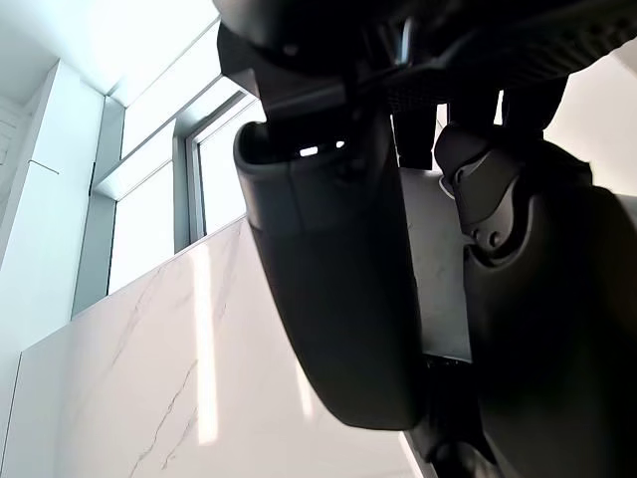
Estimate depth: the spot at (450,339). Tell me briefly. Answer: About 0.082 meters.
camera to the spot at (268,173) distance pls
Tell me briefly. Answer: It's about 0.051 meters away.
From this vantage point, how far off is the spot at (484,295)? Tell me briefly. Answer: Approximately 0.066 meters.
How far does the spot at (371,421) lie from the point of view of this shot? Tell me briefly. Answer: The depth is 0.074 meters.
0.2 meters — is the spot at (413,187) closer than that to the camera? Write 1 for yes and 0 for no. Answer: 1
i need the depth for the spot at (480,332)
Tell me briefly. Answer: Looks like 0.068 meters.
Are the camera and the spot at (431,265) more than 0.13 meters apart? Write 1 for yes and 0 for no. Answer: 0
